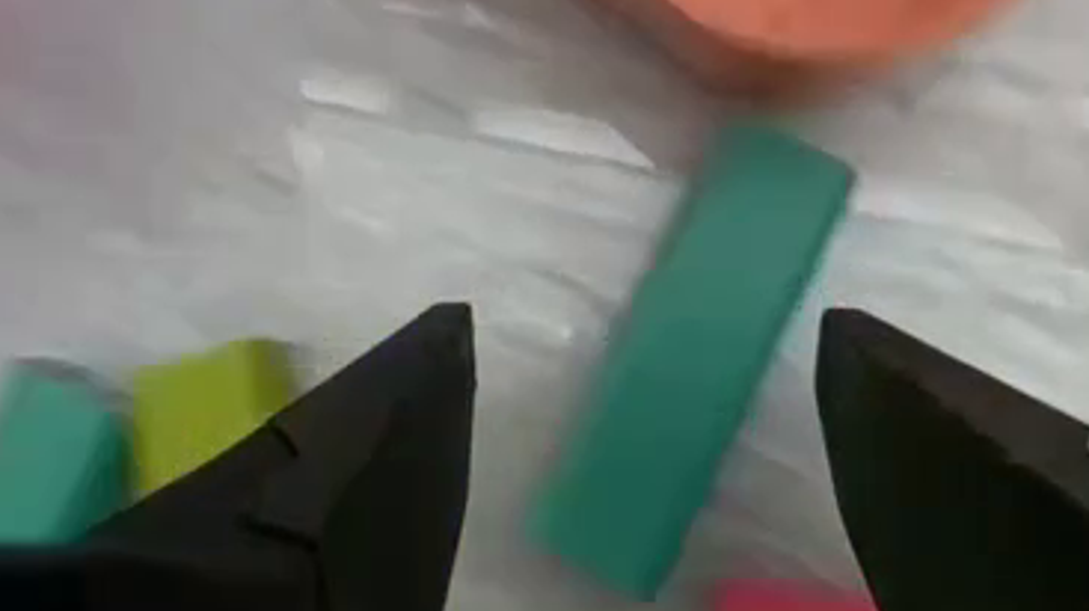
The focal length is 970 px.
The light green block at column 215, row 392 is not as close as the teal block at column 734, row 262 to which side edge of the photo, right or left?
right
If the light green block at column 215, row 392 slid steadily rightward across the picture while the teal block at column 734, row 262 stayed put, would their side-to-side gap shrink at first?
yes
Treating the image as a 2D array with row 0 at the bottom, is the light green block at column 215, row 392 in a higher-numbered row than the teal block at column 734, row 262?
no
